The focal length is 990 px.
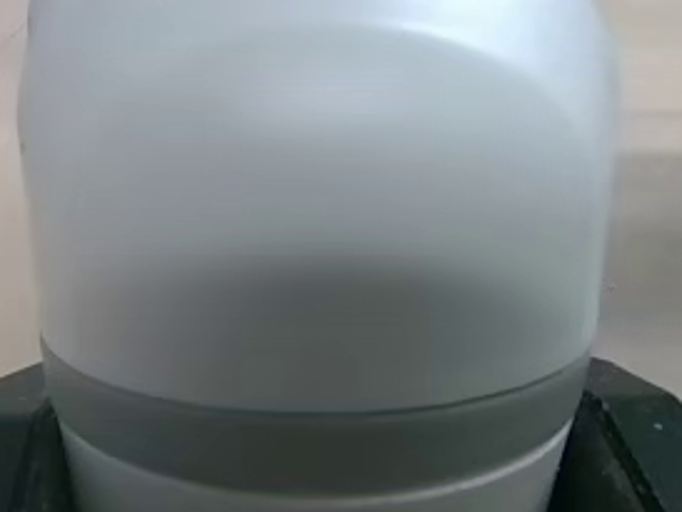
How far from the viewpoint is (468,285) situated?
0.207 ft

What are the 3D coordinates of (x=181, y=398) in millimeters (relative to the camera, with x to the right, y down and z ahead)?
(-11, 9, 64)

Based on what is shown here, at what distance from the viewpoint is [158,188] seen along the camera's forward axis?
61mm

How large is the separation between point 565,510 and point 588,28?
37 mm

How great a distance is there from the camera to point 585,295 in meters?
0.071

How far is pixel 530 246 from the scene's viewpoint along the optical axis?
0.212ft

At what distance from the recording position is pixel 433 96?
6.3 cm

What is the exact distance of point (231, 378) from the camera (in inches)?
2.47

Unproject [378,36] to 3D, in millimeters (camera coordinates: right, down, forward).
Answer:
(2, -14, 63)

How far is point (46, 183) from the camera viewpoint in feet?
0.219

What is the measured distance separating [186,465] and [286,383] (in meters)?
0.010

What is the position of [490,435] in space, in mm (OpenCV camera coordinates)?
(10, 12, 68)

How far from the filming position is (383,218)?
6.1 centimetres

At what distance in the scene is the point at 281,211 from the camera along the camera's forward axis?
6.0cm

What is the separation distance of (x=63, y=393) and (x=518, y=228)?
3.5cm

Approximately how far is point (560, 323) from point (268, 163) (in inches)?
0.94

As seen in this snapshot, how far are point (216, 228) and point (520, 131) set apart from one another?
20 mm
